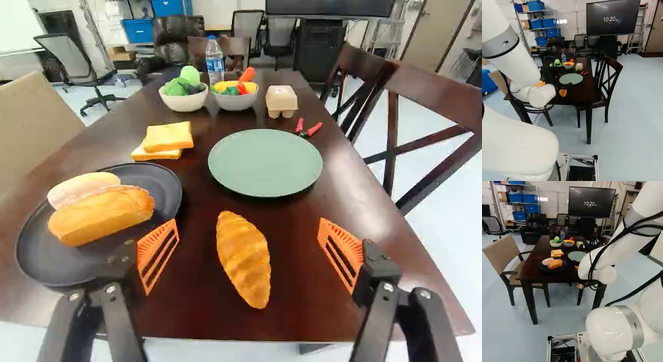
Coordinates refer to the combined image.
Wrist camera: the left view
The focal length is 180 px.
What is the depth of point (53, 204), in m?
0.286
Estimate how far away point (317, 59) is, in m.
2.626
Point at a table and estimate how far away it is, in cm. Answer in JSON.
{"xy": [203, 320], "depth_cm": 21.0}
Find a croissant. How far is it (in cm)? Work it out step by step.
Location: (244, 260)
Opposite edges: (219, 260), (270, 260)
Size in pixels = 270 - 219 = 51 px
Actual size ~ 6.5 cm
Depth = focal length * actual size / size in pixels = 180 * 6.5 / 51 = 22.9 cm
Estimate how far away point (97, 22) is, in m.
2.676
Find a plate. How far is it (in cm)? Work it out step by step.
Location: (265, 161)
Opposite edges: (208, 163), (322, 163)
Size in pixels = 322 - 208 = 114 px
Actual size ~ 25.4 cm
Depth = focal length * actual size / size in pixels = 180 * 25.4 / 114 = 40.1 cm
